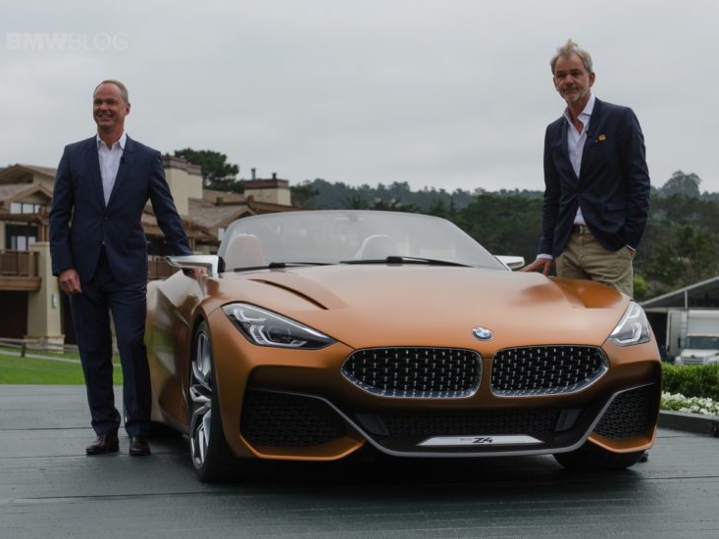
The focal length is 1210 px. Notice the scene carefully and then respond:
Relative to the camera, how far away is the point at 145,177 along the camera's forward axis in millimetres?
6690

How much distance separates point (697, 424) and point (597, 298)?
2796mm

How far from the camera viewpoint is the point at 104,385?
6.70 m

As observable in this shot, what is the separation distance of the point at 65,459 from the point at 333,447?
200cm

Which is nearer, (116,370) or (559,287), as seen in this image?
(559,287)

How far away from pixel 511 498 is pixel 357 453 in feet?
2.13

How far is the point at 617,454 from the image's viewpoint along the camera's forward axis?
17.7 ft

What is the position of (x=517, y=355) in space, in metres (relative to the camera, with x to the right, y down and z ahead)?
(0.64, 0.35, 4.87)

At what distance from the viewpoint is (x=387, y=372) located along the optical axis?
4.80 meters

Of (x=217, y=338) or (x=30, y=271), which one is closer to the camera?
(x=217, y=338)

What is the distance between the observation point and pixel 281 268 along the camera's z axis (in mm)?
5918

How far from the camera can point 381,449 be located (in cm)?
480

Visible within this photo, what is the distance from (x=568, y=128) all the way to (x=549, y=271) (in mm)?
888

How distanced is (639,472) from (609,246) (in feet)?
4.72

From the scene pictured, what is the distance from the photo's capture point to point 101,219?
21.6ft

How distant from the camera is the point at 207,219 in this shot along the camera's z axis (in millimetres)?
65134

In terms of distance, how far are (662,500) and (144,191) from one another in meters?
3.31

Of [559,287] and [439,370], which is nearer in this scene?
[439,370]

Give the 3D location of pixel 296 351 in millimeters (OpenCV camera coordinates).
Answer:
(-250, 326, 4834)

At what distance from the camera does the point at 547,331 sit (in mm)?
4955

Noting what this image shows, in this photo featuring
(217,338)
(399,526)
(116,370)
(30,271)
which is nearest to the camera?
(399,526)

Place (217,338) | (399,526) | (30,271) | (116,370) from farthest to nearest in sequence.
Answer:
(30,271)
(116,370)
(217,338)
(399,526)

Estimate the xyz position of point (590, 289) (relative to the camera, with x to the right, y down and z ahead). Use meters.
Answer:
(1.09, 0.09, 5.71)
